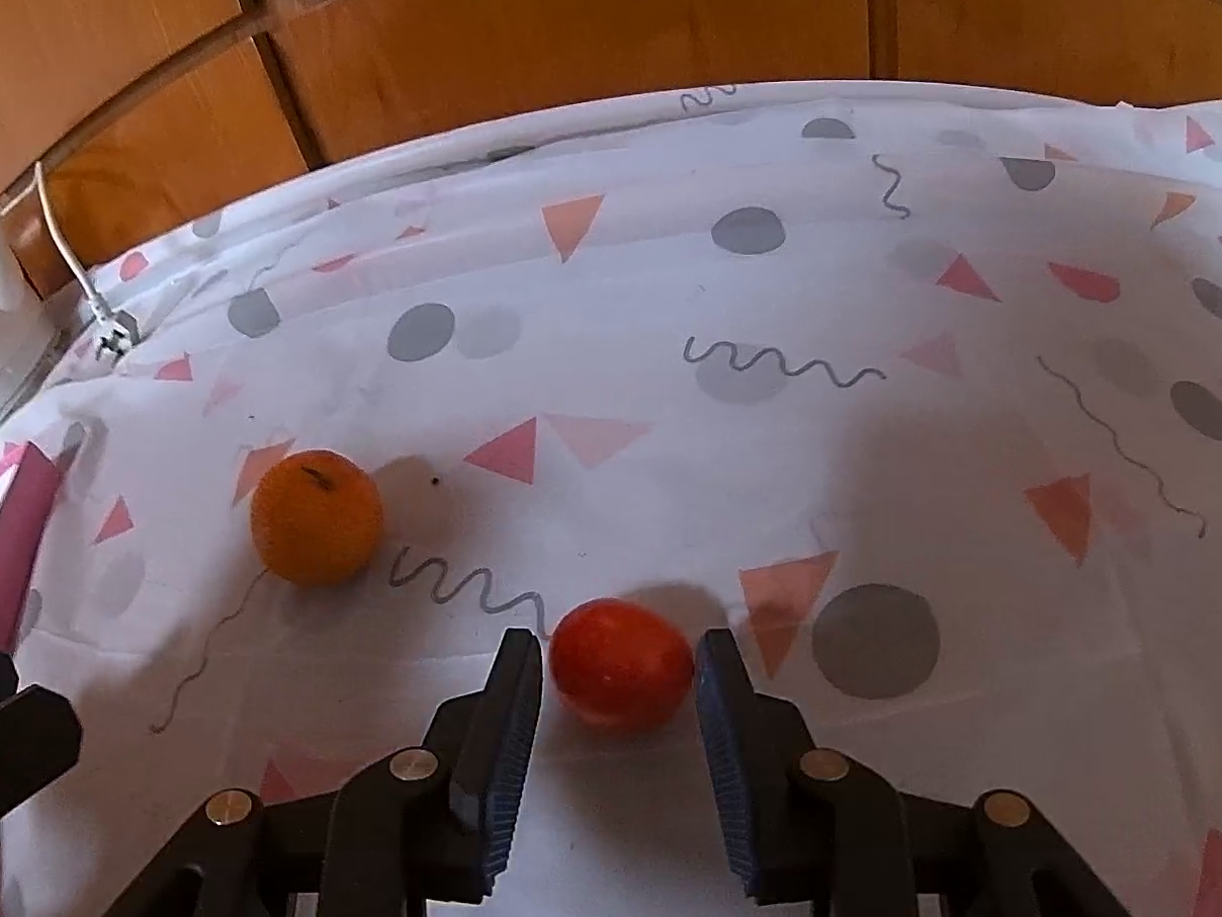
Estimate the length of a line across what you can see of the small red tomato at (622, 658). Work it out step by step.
Real size ≈ 2.7 cm
Edge pixels: (587, 725), (649, 609)
Size in the image = √((649 - 587)² + (725 - 609)²) = 132 px
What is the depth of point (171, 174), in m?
0.342
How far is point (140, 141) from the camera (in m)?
0.315
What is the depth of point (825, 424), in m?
0.176
